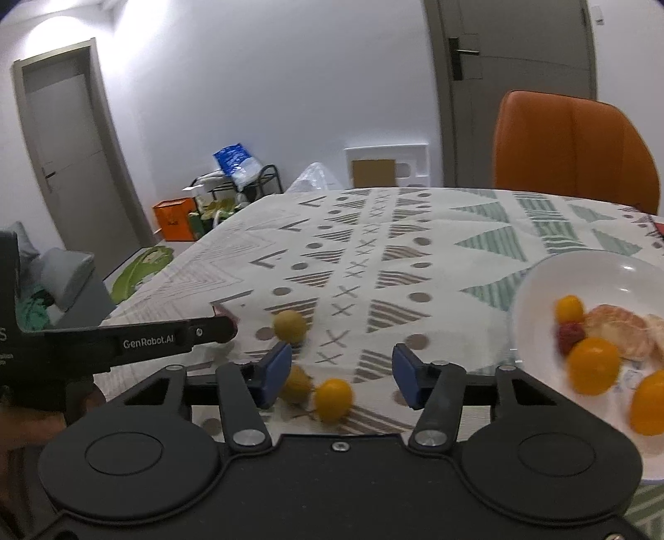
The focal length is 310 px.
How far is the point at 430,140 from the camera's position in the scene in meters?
1.48

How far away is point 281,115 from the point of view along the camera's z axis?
1.64 meters

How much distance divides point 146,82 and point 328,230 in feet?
8.04

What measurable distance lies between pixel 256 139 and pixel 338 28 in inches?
34.00

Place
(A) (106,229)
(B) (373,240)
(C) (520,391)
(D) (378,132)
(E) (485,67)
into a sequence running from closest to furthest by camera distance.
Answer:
1. (C) (520,391)
2. (B) (373,240)
3. (E) (485,67)
4. (D) (378,132)
5. (A) (106,229)

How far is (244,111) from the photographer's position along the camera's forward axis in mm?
1684

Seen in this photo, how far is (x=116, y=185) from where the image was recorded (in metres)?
2.08

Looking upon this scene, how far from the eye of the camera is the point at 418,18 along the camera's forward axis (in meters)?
1.10

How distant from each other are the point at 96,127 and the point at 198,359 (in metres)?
2.78

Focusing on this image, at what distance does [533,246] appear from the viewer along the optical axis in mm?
284

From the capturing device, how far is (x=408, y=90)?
135.4cm

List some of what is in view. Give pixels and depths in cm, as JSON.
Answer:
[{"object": "white plate", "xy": [581, 274], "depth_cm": 20.0}, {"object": "small orange fruit", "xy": [333, 400], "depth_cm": 17.6}]

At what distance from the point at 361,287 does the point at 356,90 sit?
1525 millimetres

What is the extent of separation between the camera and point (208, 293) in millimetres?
313

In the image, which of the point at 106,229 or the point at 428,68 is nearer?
the point at 428,68

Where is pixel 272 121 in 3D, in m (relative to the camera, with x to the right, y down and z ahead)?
(-0.418, -0.920, 1.682)

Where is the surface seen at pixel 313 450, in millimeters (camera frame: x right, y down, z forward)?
(-5, 35, 54)

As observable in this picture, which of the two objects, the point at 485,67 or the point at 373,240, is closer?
the point at 373,240
